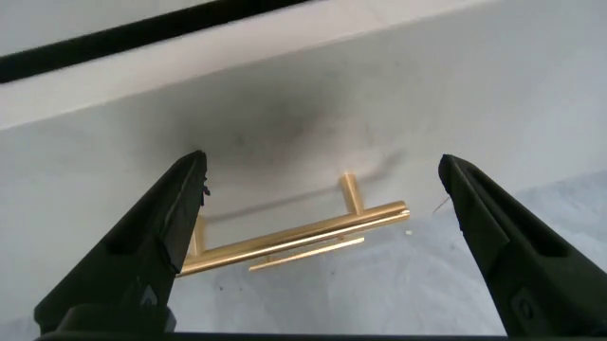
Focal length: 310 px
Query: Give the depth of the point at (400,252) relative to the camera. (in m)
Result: approximately 0.63 m
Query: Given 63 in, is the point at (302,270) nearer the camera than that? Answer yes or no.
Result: yes
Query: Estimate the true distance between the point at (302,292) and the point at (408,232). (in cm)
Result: approximately 25 cm
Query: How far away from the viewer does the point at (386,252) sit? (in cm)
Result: approximately 63 cm
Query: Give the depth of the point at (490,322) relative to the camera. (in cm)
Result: approximately 54 cm
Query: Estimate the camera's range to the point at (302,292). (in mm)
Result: approximately 638 mm
